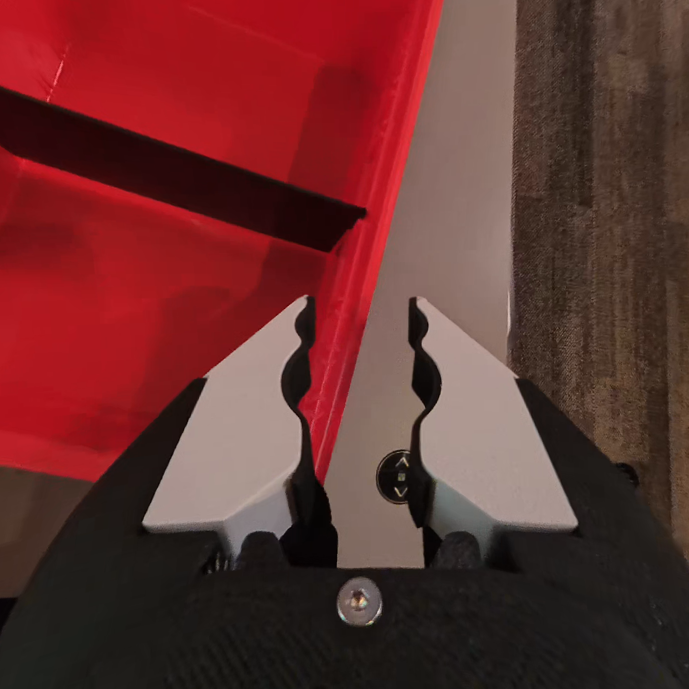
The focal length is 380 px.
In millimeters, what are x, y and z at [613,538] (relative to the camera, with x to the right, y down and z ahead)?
(43, 31, 59)

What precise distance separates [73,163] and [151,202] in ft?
0.13

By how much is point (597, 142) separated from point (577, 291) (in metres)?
0.46

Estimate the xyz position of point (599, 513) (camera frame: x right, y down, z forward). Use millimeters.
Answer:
(43, 28, 63)

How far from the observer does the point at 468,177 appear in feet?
0.91

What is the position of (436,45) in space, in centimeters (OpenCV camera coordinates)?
(7.1, -22.5, 28.0)

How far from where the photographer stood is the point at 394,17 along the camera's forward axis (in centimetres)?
21.9

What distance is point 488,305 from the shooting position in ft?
0.90

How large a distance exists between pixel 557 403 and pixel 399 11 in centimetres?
101.8

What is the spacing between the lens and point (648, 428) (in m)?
1.04

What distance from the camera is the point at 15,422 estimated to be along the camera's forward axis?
0.18 meters

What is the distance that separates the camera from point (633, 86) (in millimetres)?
1106

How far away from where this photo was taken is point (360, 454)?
0.834ft

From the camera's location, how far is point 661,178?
1.10 m

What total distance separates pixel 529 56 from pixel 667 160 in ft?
1.75

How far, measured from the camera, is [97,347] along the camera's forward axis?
0.747ft

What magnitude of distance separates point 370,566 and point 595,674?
9.16 inches

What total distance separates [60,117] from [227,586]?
0.19 metres
